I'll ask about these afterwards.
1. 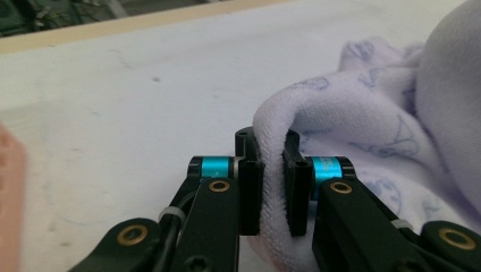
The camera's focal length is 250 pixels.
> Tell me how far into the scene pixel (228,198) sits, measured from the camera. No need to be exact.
Close to 0.07 metres.
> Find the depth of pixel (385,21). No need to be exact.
0.33 metres or so.
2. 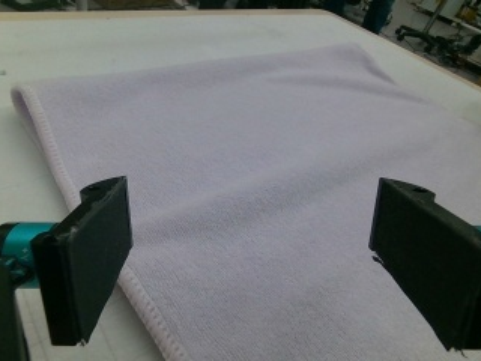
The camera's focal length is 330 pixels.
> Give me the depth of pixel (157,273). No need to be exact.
Estimated at 0.14 metres.
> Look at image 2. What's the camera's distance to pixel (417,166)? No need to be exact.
It's roughly 0.27 metres from the lens.
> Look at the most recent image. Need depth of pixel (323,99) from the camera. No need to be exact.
0.32 metres, roughly.
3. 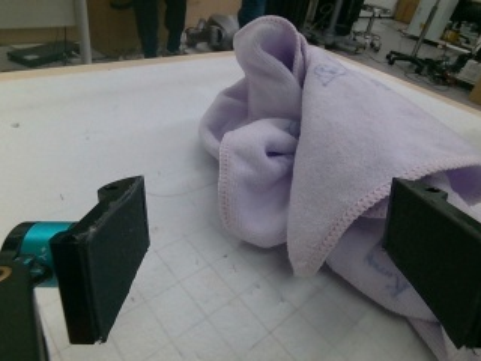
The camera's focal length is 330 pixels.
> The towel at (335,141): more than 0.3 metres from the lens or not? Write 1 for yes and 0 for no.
0
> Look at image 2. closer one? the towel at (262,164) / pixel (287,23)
The towel at (262,164) sits closer.
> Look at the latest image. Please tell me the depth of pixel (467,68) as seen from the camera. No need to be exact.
Pixel (467,68) sits about 2.94 metres away.
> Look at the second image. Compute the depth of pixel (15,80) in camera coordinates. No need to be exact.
About 0.22 metres from the camera.
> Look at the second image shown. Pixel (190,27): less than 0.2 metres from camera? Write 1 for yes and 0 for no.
0
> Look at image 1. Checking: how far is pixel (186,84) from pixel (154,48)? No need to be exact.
Roughly 0.07 metres.
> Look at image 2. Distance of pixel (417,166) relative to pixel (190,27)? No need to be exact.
Around 0.28 metres.
